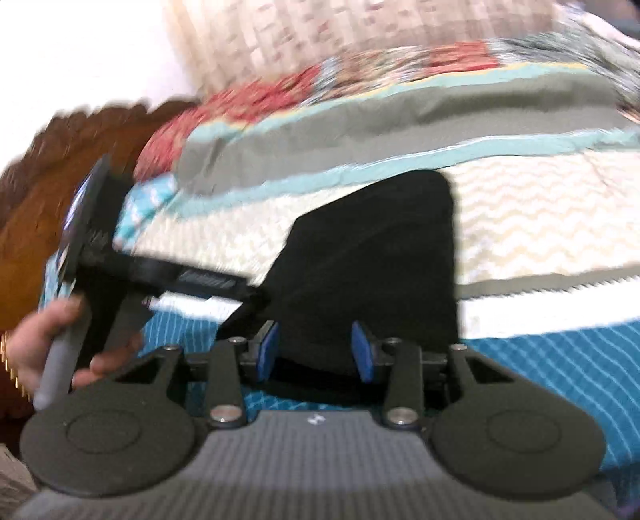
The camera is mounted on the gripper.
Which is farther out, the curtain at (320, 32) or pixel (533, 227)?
curtain at (320, 32)
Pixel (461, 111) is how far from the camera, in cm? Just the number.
57.1
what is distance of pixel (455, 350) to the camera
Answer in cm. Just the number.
8.7
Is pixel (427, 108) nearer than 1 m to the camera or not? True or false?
True
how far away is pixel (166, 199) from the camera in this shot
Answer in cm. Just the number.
92.6
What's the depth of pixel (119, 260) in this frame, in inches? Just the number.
5.9
